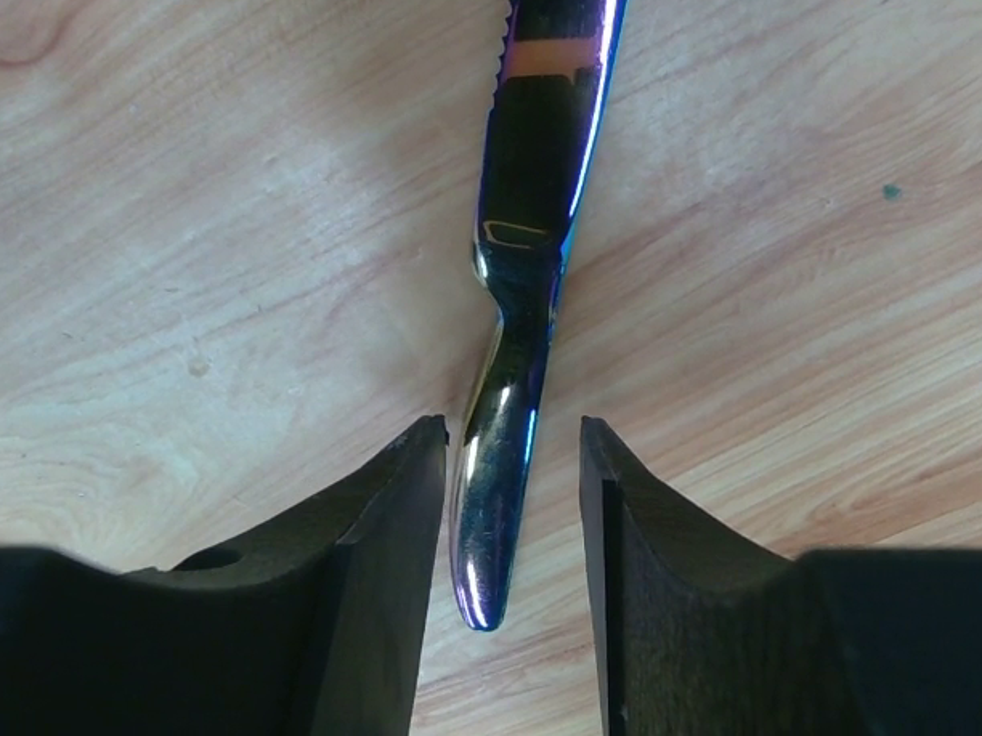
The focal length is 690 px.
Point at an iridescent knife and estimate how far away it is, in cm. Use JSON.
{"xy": [562, 37], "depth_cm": 11.6}
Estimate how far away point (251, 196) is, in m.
0.131
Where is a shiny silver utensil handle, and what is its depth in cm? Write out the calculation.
Pixel: (501, 422)
Edges: (460, 453), (528, 465)
Apparent size = sqrt((528 - 460)^2 + (465 - 453)^2) = 69 px
True size ≈ 1.6 cm
Distance = focal length * true size / apparent size = 690 * 1.6 / 69 = 16.0 cm
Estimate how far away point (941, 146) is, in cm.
13.1
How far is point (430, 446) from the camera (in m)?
0.127
